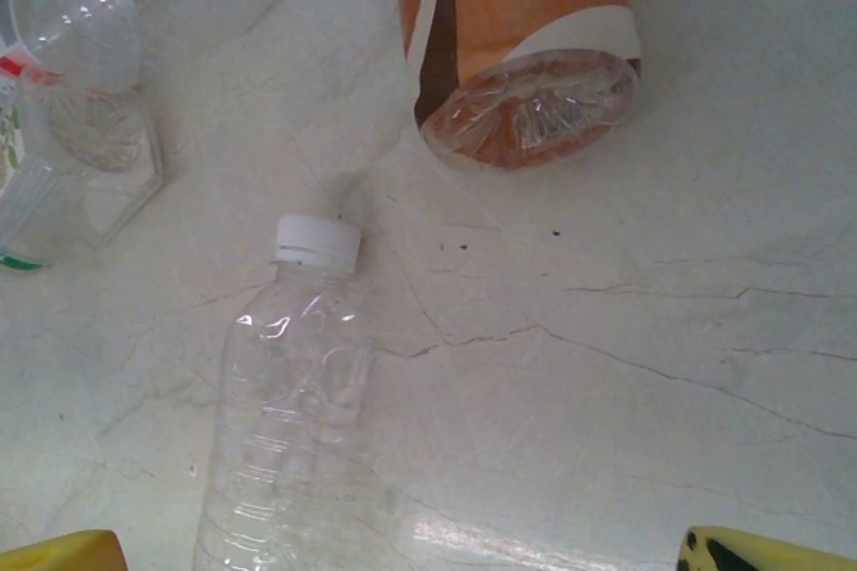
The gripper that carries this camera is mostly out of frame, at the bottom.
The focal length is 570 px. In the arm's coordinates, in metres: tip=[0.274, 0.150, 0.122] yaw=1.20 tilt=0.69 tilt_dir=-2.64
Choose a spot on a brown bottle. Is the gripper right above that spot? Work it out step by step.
Brown bottle: pixel (527, 101)
Where the gripper would land: (578, 439)
Gap right in the picture ≈ -0.001 m
Gap up in the picture ≈ 0.096 m
Picture right, in the arm's axes = (cos(yaw), sin(yaw)) = (cos(1.20), sin(1.20)) = (0.362, 0.932)
Picture up, in the arm's axes = (-sin(yaw), cos(yaw)) = (-0.932, 0.362)
Move = gap right × picture right + gap up × picture up = -0.001 × (0.362, 0.932) + 0.096 × (-0.932, 0.362) = (-0.090, 0.034) m
Target = tip + move = (0.274, 0.150) + (-0.090, 0.034) = (0.184, 0.184) m
Distance to move = √((-0.090)² + 0.034²) = 0.096 m
Lined up (within 0.02 m)? 0.096 ≥ 0.02, so no
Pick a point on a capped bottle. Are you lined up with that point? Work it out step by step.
Capped bottle: pixel (290, 445)
Where the gripper would land: (578, 439)
Gap right in the picture ≈ -0.126 m
Gap up in the picture ≈ -0.015 m
Picture right, in the arm's axes = (cos(yaw), sin(yaw)) = (cos(1.20), sin(1.20)) = (0.362, 0.932)
Picture up, in the arm's axes = (-sin(yaw), cos(yaw)) = (-0.932, 0.362)
Move = gap right × picture right + gap up × picture up = -0.126 × (0.362, 0.932) + (-0.015) × (-0.932, 0.362) = (-0.032, -0.123) m
Target = tip + move = (0.274, 0.150) + (-0.032, -0.123) = (0.242, 0.027) m
Distance to move = √((-0.032)² + (-0.123)²) = 0.127 m
Lined up (within 0.02 m)? 0.127 ≥ 0.02, so no
